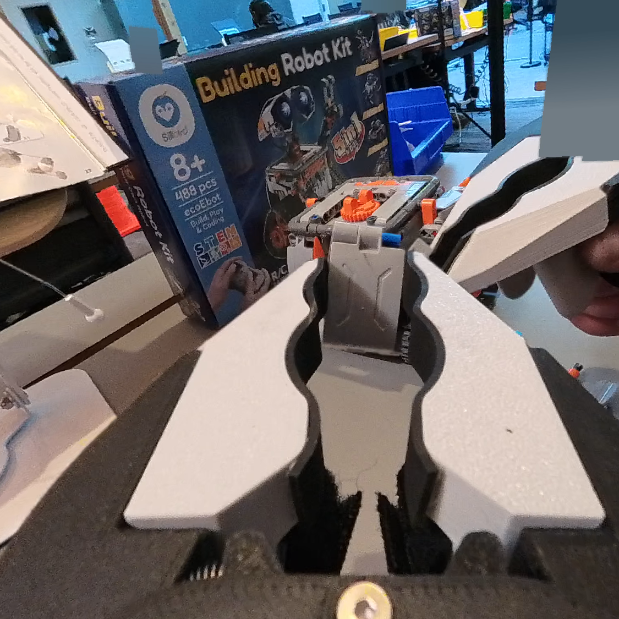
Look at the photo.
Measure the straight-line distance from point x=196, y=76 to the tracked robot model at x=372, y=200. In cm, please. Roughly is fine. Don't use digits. eighteen centimetres
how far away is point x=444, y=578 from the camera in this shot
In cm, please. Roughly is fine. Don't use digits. five centimetres
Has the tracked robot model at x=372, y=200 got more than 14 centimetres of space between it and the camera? yes
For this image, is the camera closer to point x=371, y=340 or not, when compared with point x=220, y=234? yes
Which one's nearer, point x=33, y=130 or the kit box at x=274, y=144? point x=33, y=130
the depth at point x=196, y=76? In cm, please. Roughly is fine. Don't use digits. thirty-seven centimetres
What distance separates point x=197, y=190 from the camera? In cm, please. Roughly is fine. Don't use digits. thirty-nine centimetres
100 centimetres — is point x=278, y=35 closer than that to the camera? yes
